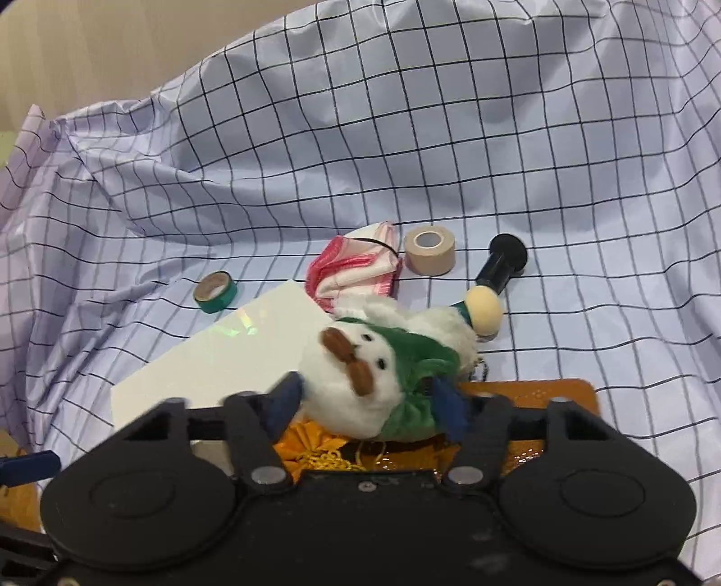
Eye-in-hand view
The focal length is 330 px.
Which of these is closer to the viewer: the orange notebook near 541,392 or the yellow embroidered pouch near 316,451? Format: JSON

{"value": "yellow embroidered pouch"}

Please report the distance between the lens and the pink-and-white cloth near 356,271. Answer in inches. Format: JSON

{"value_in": 10.6}

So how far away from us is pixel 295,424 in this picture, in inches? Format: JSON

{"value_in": 6.3}

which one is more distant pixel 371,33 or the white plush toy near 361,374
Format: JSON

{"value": "pixel 371,33"}

